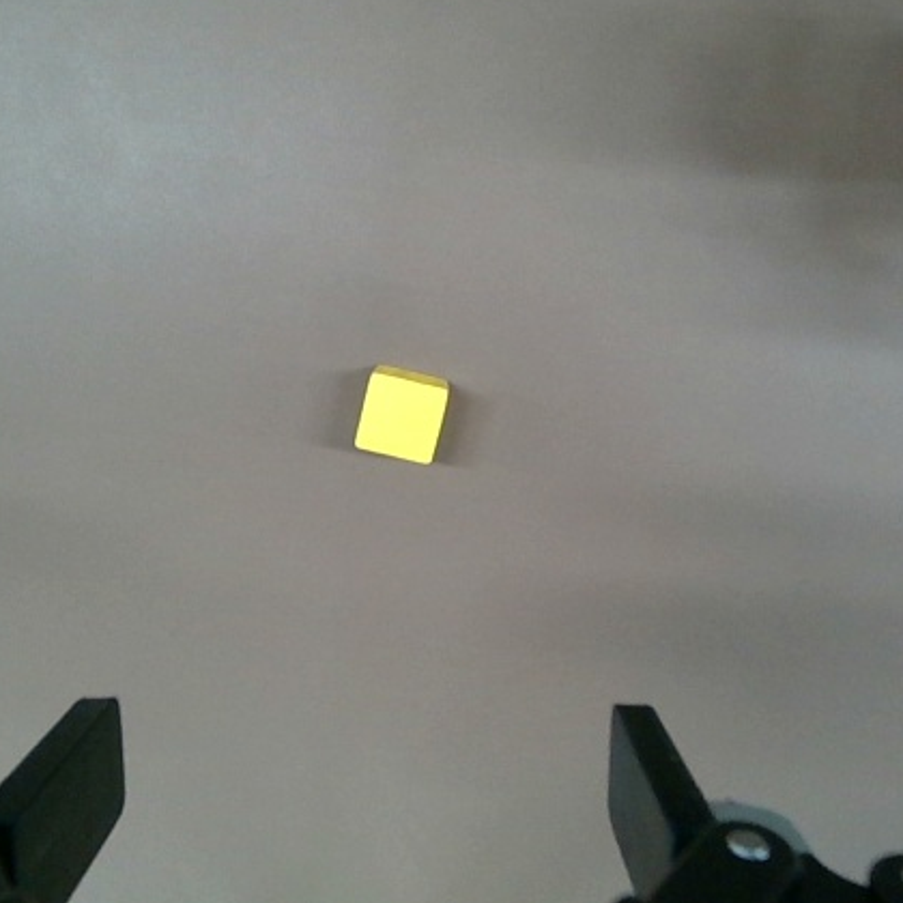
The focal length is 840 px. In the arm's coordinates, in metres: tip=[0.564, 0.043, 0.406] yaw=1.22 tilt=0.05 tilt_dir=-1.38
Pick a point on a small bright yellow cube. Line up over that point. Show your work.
Small bright yellow cube: pixel (407, 403)
Where the gripper would land: (430, 436)
Error right in the picture ≈ -0.014 m
Error up in the picture ≈ 0.021 m
Picture right, in the arm's axes = (cos(yaw), sin(yaw)) = (cos(1.22), sin(1.22)) = (0.344, 0.939)
Picture up, in the arm's axes = (-sin(yaw), cos(yaw)) = (-0.939, 0.344)
Move = error right × picture right + error up × picture up = -0.014 × (0.344, 0.939) + 0.021 × (-0.939, 0.344) = (-0.025, -0.006) m
Target = tip + move = (0.564, 0.043) + (-0.025, -0.006) = (0.539, 0.037) m
Distance to move = √((-0.025)² + (-0.006)²) = 0.026 m
Already lined up (within 0.02 m)? 0.026 ≥ 0.02, so no
